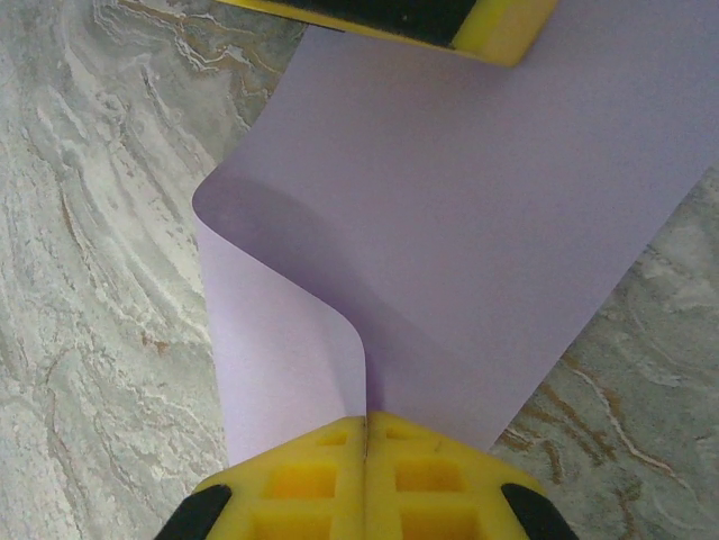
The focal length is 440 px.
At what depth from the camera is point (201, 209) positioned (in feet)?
0.429

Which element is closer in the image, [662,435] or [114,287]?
[662,435]

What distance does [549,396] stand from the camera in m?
0.091

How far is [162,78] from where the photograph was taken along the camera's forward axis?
141mm

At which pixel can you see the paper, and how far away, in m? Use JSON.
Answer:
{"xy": [483, 191], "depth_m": 0.097}

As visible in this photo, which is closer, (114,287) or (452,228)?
(452,228)

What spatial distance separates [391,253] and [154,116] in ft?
0.308

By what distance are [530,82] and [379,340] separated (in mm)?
67

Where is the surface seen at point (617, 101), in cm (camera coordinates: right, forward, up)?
(5.1, 8.7, 3.4)

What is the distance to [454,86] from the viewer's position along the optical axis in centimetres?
10.0

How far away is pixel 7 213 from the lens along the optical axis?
0.566ft

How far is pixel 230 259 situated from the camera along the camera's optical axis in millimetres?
126

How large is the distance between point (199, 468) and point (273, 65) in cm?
11.8

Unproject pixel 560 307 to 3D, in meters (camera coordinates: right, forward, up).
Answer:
(0.041, 0.090, -0.008)

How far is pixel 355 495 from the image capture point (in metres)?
0.061

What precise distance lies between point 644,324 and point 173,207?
5.04 inches

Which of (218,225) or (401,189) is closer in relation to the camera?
(401,189)

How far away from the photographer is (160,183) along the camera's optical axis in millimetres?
139
